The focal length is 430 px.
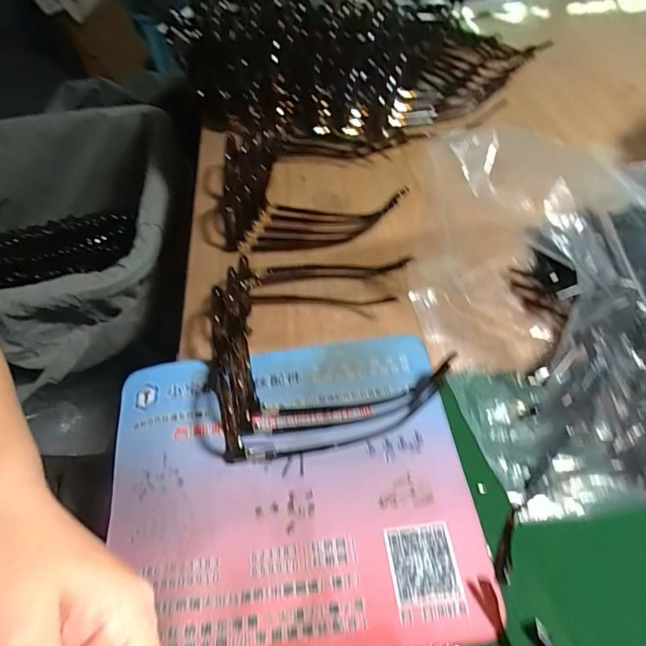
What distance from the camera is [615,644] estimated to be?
23.0 cm

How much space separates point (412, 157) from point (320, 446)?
33.9 centimetres

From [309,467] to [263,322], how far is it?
129 mm

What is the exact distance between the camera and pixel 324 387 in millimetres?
323

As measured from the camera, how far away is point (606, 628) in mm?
234

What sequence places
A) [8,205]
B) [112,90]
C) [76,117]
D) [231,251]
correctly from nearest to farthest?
[231,251] → [76,117] → [8,205] → [112,90]

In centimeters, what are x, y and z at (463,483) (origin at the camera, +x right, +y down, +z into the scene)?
(9.1, 10.4, 27.8)

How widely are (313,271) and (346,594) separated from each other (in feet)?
0.825

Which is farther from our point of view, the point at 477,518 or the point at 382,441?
the point at 382,441

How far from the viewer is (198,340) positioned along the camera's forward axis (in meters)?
0.360

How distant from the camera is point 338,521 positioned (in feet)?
0.874

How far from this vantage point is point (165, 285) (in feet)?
2.414

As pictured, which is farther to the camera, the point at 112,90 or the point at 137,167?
the point at 112,90

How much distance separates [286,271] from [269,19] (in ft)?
0.995

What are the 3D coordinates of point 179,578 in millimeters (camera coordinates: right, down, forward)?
(-84, 149, 249)

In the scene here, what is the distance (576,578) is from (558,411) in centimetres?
10.3

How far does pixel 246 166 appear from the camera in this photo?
1.427 ft

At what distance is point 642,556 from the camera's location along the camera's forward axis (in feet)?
0.827

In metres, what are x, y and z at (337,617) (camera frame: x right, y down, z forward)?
(0.008, 0.164, 0.239)

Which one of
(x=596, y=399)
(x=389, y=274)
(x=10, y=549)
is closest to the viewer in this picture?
(x=10, y=549)

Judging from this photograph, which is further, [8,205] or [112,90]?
[112,90]

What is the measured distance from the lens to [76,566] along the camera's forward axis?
17.0 centimetres

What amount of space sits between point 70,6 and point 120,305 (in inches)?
65.49
